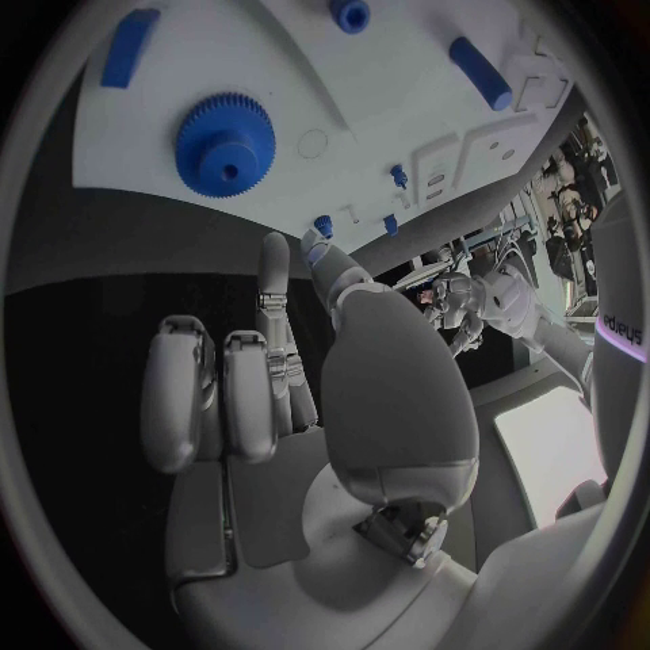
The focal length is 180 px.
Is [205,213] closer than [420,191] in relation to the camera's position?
Yes

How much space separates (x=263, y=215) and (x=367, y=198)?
12.4 cm

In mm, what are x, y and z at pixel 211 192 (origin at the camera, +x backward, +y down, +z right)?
(-89, -65, -66)

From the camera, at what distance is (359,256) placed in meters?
0.41

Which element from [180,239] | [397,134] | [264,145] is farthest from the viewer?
[180,239]

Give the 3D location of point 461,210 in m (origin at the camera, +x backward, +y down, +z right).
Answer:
(-0.305, -0.204, 0.316)

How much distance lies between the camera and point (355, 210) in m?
0.22

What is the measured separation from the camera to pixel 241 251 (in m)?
0.23

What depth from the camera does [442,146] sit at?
0.401 feet

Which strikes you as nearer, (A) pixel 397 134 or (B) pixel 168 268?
(A) pixel 397 134

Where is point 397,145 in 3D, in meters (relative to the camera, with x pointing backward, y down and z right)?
(-0.126, -0.129, 0.070)

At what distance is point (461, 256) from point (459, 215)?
43.24 inches

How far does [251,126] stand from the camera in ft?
0.23

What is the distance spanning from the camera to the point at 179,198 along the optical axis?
101mm

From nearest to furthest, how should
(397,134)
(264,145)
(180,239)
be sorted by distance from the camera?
(264,145), (397,134), (180,239)

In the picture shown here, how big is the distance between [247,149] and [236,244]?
0.485 ft

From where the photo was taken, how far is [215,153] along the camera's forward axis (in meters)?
0.07

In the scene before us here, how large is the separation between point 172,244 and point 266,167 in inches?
5.14

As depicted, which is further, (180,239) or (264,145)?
(180,239)

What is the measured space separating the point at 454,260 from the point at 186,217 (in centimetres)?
176.5

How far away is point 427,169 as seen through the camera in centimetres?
15.2

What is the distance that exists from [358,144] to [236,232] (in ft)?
0.48

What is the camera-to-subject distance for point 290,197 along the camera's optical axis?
15.6cm
